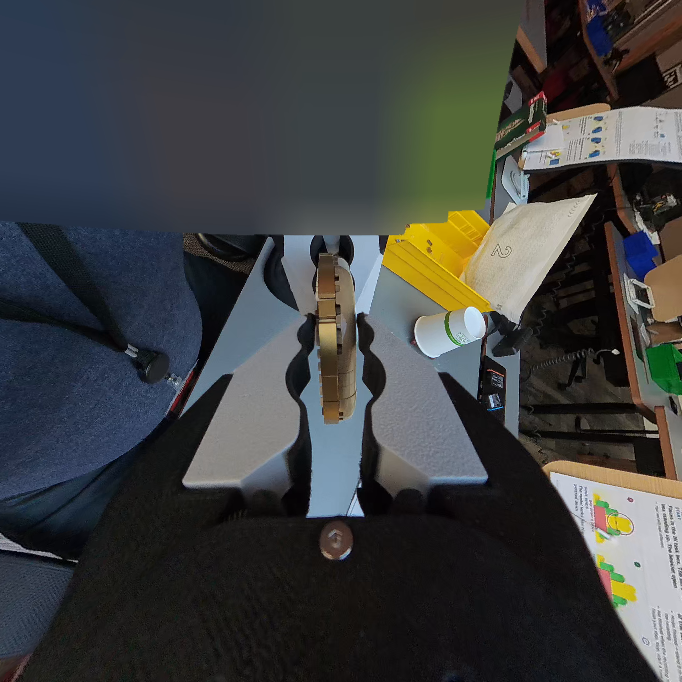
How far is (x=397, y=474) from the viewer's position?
0.068 metres

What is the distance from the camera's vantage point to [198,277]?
0.482m

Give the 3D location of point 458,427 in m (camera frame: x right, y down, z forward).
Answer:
(0.031, 0.023, 0.076)

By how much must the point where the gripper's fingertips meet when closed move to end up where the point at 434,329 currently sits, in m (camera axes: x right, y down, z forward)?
(0.185, -0.010, 0.405)

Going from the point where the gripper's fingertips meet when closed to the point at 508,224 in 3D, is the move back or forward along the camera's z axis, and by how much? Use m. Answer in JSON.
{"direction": "forward", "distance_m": 0.480}

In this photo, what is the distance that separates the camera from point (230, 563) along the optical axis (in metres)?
0.047

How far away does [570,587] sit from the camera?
0.156 ft

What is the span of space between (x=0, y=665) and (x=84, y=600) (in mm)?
1083

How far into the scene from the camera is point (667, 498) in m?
0.432

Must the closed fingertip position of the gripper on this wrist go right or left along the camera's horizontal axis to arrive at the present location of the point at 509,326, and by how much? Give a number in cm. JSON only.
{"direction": "right", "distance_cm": 46.3}

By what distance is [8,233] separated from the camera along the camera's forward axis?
0.150 metres

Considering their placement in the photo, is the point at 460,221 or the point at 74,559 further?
the point at 460,221

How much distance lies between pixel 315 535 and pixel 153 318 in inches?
11.20

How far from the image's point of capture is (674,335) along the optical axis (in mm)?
1639

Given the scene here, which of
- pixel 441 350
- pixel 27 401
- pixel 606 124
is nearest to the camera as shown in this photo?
pixel 27 401

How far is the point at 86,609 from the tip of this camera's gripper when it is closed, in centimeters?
12.7

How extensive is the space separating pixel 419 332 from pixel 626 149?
2.873 ft

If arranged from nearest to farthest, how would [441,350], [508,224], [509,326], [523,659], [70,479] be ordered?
[523,659], [70,479], [441,350], [508,224], [509,326]

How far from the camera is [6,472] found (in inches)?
8.08

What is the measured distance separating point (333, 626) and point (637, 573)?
2.099ft

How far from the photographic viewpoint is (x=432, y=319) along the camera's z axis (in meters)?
0.571

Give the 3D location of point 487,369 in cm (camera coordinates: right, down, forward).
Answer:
(37.0, 7.1, 72.1)

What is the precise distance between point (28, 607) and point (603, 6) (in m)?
5.607

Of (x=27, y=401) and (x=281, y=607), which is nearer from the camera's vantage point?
(x=281, y=607)

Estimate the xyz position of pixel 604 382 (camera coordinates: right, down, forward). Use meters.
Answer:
(2.754, 0.437, 2.996)

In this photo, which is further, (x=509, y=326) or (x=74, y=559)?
(x=509, y=326)
